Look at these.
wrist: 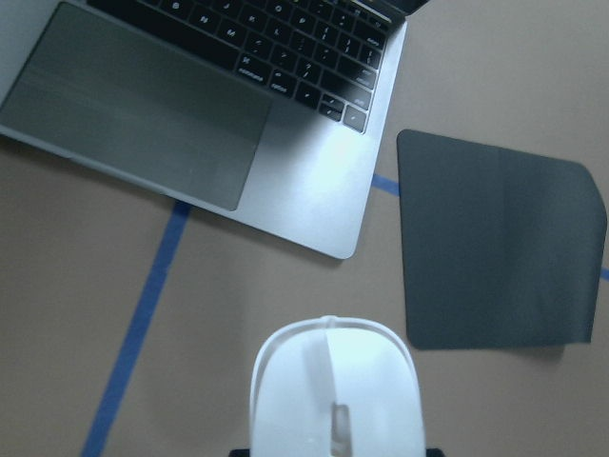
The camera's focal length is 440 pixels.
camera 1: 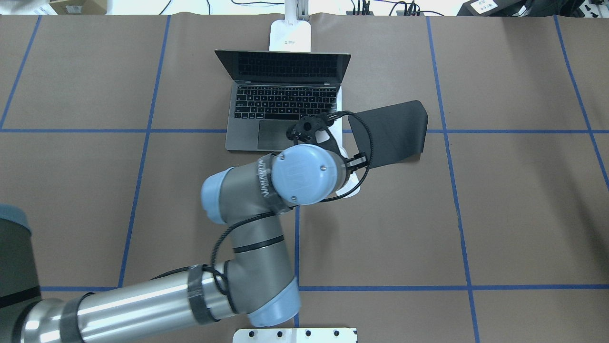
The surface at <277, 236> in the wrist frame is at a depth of 11.0 inches.
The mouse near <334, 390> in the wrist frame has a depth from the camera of 6.0 inches.
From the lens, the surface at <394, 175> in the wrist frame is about 13.0 inches away.
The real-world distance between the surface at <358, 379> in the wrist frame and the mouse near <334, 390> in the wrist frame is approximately 0.4 inches.
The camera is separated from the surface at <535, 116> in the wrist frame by 16.0 inches.
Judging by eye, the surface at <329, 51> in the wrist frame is 12.7 inches from the camera.
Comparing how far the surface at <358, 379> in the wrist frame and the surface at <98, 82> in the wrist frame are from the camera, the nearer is the surface at <358, 379> in the wrist frame.
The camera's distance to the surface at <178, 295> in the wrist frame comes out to 10.0 inches.
